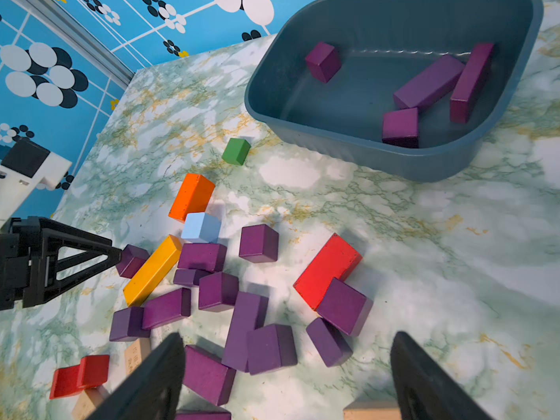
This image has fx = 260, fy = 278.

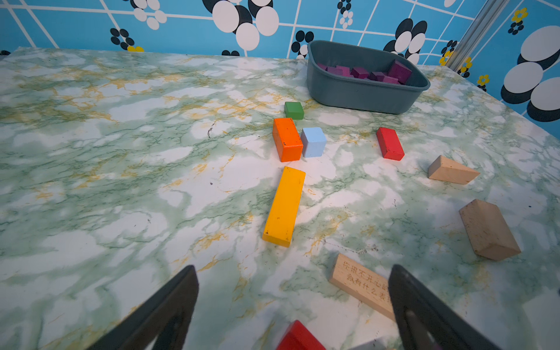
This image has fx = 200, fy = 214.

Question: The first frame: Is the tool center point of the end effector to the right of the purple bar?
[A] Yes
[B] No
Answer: B

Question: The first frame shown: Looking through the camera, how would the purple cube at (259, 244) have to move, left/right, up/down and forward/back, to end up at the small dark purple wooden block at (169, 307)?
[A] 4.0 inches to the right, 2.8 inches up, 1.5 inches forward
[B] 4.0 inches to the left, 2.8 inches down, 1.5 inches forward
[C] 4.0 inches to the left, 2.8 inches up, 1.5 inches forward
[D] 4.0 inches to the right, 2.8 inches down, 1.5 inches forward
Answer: B

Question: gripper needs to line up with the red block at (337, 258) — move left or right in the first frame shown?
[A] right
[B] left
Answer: A

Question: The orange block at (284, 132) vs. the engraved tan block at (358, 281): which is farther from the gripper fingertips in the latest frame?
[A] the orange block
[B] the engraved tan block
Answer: A

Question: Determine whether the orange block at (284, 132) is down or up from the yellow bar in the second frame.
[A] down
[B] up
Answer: B

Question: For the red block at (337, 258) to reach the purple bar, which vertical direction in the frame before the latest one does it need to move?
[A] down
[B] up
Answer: B

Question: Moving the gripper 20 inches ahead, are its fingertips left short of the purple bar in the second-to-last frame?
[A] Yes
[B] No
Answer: B

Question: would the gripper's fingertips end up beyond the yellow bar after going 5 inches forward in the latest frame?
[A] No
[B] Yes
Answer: B

